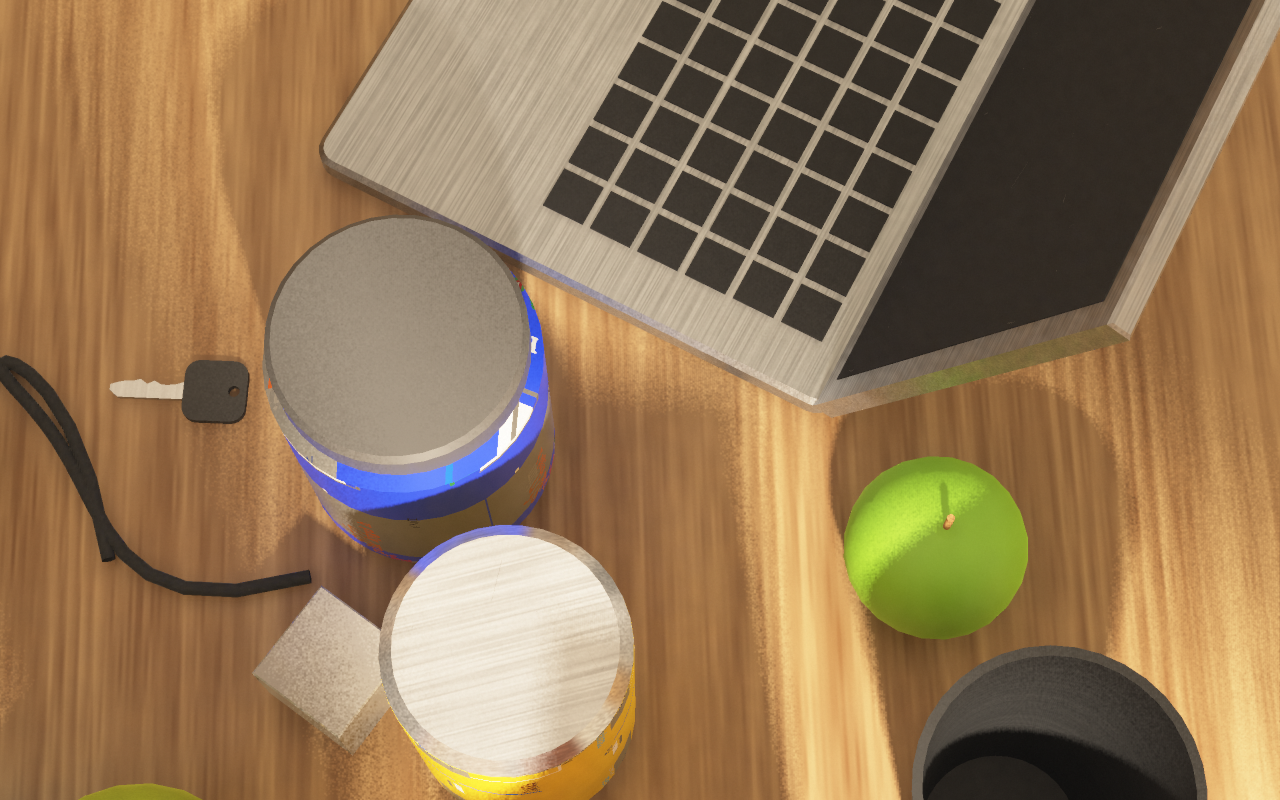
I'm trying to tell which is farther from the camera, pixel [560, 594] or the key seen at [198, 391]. the key seen at [198, 391]
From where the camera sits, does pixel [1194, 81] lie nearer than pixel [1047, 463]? yes
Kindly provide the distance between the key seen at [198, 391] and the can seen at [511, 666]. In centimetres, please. 20 centimeters
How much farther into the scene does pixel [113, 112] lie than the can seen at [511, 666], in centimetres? 18 centimeters
